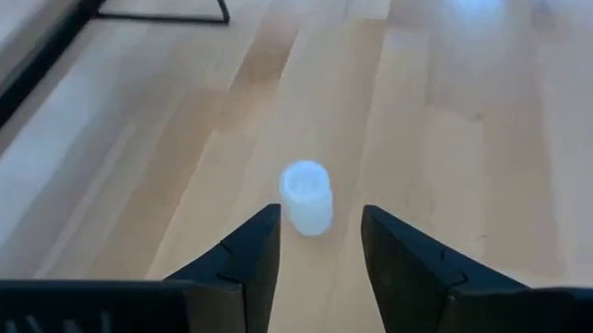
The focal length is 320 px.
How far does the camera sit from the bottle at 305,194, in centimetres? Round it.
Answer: That's 20 centimetres.
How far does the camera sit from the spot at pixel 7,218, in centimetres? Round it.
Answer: That's 29 centimetres.
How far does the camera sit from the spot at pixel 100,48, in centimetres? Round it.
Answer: That's 39 centimetres.
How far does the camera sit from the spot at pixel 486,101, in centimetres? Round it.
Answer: That's 28 centimetres.
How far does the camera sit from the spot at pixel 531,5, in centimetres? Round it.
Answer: That's 33 centimetres.
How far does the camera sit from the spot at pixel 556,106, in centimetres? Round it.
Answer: That's 27 centimetres.
